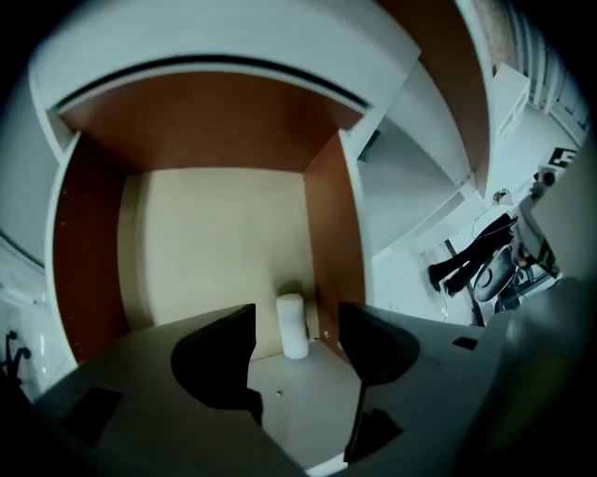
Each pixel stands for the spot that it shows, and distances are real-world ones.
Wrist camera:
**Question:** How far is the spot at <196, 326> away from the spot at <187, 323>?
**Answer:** 0.5 cm

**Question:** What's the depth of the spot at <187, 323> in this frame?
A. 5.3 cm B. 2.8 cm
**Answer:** A.

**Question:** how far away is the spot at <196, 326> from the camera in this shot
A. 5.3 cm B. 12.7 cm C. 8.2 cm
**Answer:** A.

